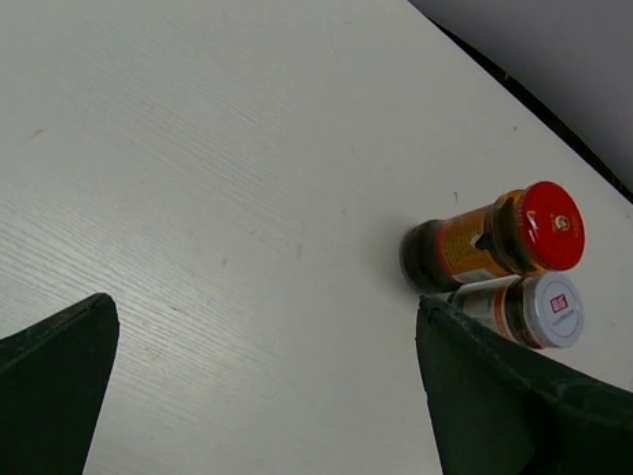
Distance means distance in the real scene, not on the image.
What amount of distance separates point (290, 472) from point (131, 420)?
0.124 meters

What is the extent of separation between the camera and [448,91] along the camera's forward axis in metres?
0.574

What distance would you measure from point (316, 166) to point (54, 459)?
376 millimetres

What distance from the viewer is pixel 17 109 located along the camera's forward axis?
34.4 centimetres

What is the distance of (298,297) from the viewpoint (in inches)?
16.70

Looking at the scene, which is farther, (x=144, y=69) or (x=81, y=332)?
(x=144, y=69)

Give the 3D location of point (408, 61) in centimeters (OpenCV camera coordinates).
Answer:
(9.2, -17.8, 55.3)

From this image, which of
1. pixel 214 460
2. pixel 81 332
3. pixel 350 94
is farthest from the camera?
pixel 350 94

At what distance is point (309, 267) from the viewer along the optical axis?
17.13 inches

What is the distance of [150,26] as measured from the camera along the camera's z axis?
1.340 ft

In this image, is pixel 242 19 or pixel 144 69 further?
pixel 242 19

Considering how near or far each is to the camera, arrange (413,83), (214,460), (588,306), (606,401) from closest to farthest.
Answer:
1. (606,401)
2. (214,460)
3. (413,83)
4. (588,306)

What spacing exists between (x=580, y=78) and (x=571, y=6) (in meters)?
0.101

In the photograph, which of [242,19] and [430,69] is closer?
[242,19]

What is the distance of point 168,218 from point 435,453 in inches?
11.69

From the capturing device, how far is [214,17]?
0.442 meters

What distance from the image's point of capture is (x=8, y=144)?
0.336 meters

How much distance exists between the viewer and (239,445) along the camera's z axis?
1.220 ft

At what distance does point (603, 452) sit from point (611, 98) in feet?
2.237

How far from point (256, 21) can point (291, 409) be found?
1.057ft

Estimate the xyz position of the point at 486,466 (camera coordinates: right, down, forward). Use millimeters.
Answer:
(31, 42, 100)

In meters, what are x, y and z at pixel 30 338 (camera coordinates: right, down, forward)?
(-0.056, 0.020, 0.102)

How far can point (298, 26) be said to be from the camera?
48.7cm
